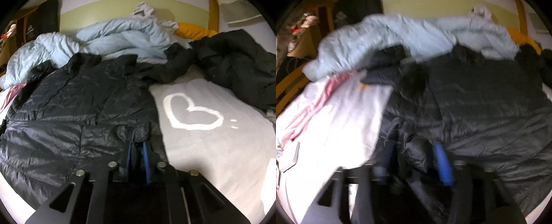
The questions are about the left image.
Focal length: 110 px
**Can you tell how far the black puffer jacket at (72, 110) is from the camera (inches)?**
7.2 inches, roughly.

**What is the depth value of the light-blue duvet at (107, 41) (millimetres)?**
468 millimetres, roughly.

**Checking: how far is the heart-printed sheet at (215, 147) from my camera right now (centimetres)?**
I'd estimate 12.8 centimetres.

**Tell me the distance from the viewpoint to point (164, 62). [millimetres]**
I'd estimate 490 millimetres.

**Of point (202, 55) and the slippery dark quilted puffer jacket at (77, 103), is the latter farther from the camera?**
No

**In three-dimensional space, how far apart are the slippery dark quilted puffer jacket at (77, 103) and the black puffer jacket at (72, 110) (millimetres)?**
Approximately 22 millimetres.

